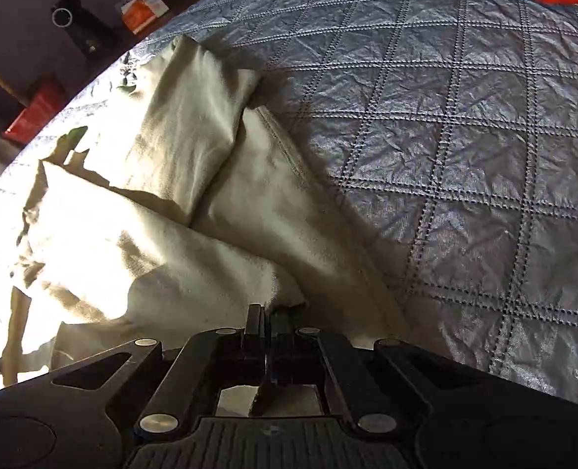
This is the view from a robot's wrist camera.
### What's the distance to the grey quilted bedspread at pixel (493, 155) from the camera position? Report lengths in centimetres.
17.5 cm

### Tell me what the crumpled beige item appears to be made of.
Soft woven fabric

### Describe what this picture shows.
A black gripper is touching a rumpled beige cloth that lies on a grey quilted surface.

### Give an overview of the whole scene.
A crumpled beige cloth lies across a shiny grey quilted surface, with bright light falling on the left side. A black robotic gripper reaches in from the bottom and meets a fold of the cloth. Some dark and reddish items are partly visible in the top left corner.

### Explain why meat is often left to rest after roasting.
Resting lets the juices settle back through the meat, so less runs out when it is carved.

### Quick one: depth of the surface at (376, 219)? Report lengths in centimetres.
19.7 cm

